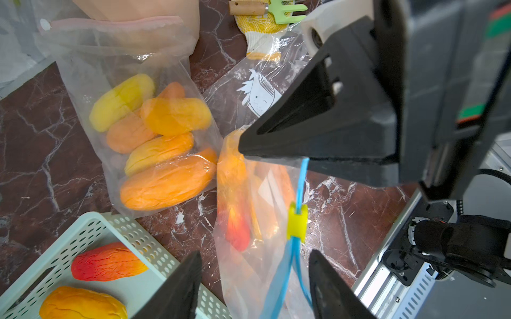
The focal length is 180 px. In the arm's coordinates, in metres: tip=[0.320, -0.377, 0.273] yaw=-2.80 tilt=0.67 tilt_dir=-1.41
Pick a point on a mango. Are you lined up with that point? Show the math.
Mango: pixel (126, 96)
Where the gripper would land if lowered vertically: (235, 212)
Gap right in the picture ≈ -0.190 m
Gap up in the picture ≈ 0.185 m
Picture right, in the arm's axes = (cos(yaw), sin(yaw)) = (cos(-2.80), sin(-2.80)) = (-0.942, -0.335)
Picture up, in the arm's axes = (-sin(yaw), cos(yaw)) = (0.335, -0.942)
Move = gap right × picture right + gap up × picture up = -0.190 × (-0.942, -0.335) + 0.185 × (0.335, -0.942) = (0.241, -0.111) m
Target = tip + move = (0.320, -0.377) + (0.241, -0.111) = (0.561, -0.488) m
Length of the move = √(0.241² + (-0.111)²) = 0.265 m
Lined up (within 0.02 m)? 0.265 ≥ 0.02, so no
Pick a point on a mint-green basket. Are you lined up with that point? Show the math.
Mint-green basket: pixel (96, 229)
Where the gripper would land if lowered vertically: (235, 212)
Gap right in the picture ≈ -0.216 m
Gap up in the picture ≈ -0.018 m
Picture right, in the arm's axes = (cos(yaw), sin(yaw)) = (cos(-2.80), sin(-2.80)) = (-0.942, -0.335)
Picture up, in the arm's axes = (-sin(yaw), cos(yaw)) = (0.335, -0.942)
Move = gap right × picture right + gap up × picture up = -0.216 × (-0.942, -0.335) + (-0.018) × (0.335, -0.942) = (0.197, 0.089) m
Target = tip + move = (0.320, -0.377) + (0.197, 0.089) = (0.517, -0.288) m
Length of the move = √(0.197² + 0.089²) = 0.216 m
Lined up (within 0.02 m)? 0.216 ≥ 0.02, so no
